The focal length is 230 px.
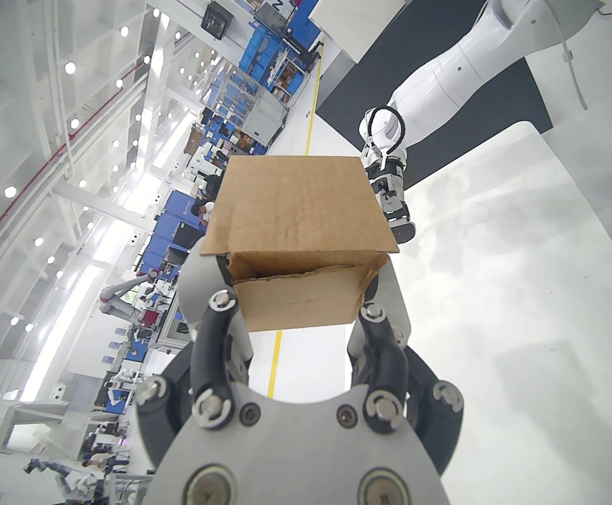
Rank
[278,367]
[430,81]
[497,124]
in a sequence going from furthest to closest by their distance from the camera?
[278,367] > [497,124] > [430,81]

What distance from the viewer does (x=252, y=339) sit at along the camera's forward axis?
2.662 metres

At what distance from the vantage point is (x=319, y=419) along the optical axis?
0.058 m

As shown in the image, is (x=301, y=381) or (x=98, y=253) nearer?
(x=301, y=381)

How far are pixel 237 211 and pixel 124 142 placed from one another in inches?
360.87

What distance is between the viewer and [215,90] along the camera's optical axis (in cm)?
541.4

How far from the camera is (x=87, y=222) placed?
20.545 ft

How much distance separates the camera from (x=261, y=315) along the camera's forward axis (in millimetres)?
130

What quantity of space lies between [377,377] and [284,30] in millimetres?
8236

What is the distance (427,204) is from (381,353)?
2.227 feet

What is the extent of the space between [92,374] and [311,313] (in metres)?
8.175

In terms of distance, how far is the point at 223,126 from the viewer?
606.6 centimetres

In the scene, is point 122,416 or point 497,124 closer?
point 497,124

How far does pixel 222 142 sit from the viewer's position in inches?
245.05

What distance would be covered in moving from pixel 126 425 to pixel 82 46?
9615 millimetres

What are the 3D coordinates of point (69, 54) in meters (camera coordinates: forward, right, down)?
(4.652, -5.425, -4.740)

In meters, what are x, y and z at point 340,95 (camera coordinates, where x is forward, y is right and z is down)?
(1.016, 0.191, -0.727)

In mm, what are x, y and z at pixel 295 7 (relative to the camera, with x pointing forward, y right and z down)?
(5525, -95, -6462)

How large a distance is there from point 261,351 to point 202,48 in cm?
887.1

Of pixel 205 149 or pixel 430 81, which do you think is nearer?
pixel 430 81

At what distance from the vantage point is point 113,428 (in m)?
5.437

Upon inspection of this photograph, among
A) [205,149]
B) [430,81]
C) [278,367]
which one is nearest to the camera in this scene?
[430,81]

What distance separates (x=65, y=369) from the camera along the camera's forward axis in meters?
5.273
